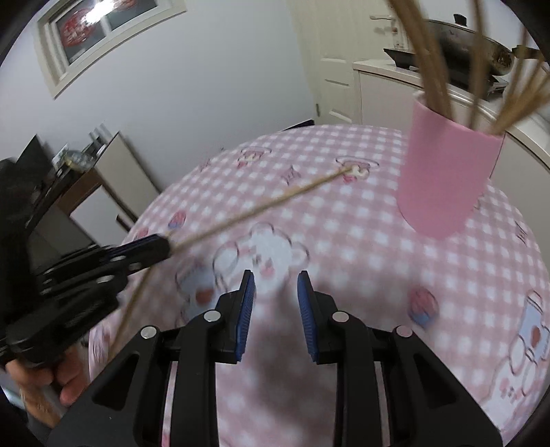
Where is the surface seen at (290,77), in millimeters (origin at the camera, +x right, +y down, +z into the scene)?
(126, -1096, 1310)

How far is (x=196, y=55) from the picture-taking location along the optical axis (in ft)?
3.168

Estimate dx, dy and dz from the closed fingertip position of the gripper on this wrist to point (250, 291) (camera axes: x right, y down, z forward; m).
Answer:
(-0.013, -0.003, -0.027)

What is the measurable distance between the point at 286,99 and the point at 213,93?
0.562 meters

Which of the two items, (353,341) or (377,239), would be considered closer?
(353,341)

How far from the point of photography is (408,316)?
4.77 inches

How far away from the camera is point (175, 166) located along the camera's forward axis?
1.416 metres

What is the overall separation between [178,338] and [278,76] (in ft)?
5.408

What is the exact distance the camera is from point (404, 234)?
0.540 ft

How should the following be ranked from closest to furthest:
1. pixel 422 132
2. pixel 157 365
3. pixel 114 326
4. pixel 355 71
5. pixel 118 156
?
1. pixel 157 365
2. pixel 422 132
3. pixel 114 326
4. pixel 355 71
5. pixel 118 156

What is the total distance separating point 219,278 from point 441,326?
191mm

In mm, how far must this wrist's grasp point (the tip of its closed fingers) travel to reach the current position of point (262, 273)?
50

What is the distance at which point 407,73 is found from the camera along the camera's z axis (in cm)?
29.1

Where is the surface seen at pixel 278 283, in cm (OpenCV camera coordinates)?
(0.4, 4.8, 16.8)

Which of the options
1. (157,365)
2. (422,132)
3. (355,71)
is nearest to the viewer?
(157,365)

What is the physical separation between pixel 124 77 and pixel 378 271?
5.138ft

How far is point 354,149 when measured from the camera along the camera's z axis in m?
0.257

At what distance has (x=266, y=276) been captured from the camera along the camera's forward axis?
0.175 meters

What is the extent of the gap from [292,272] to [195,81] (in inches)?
56.47

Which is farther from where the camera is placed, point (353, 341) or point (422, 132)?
point (422, 132)

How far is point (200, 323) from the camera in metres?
0.069

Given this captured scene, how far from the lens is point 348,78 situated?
38.96 inches

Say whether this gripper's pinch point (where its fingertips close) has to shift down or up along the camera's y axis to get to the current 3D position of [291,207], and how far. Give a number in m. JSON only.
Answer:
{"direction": "up", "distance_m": 0.054}

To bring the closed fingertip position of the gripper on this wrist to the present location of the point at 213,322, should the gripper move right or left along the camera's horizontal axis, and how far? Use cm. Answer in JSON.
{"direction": "left", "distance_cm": 2.3}

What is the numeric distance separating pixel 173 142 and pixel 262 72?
80.1cm

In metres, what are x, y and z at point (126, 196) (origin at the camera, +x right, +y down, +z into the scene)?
(-0.729, -0.135, 0.860)

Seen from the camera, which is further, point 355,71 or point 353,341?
point 355,71
